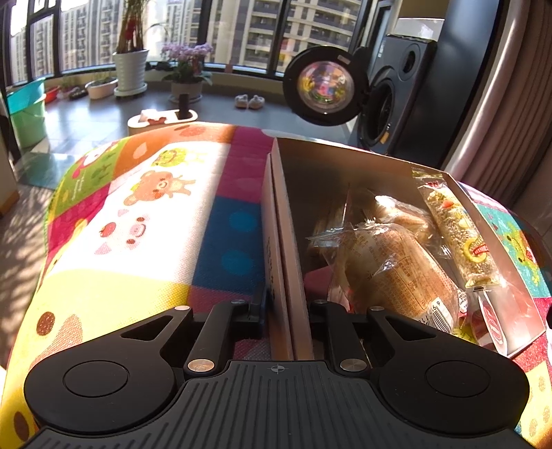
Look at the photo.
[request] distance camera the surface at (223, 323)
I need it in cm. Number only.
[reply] 8.2
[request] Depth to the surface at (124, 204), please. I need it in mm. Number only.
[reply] 211
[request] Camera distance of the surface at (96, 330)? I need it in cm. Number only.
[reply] 12.4
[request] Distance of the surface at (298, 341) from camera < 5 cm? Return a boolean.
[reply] false
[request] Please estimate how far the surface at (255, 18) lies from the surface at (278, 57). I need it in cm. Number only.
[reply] 44.2
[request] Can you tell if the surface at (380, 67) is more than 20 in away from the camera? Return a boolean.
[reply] true
